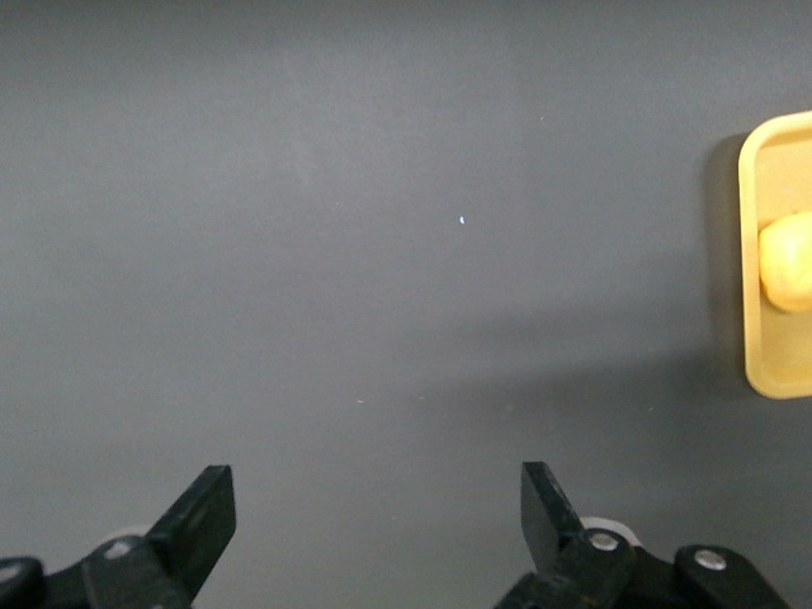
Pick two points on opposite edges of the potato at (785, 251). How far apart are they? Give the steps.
Real size ≈ 8.5 cm
Edges: (785, 217), (785, 311)
Apparent size = 311 − 217 = 94 px
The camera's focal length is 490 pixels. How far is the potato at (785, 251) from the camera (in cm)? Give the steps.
Distance = focal length × real size ÷ apparent size = 490 × 8.5 ÷ 94 = 44.3 cm
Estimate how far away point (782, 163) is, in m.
0.457
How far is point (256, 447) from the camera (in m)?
0.552
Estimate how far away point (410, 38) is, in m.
0.457
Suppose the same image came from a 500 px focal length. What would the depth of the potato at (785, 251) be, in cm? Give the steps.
Distance = focal length × real size ÷ apparent size = 500 × 8.5 ÷ 94 = 45.2 cm
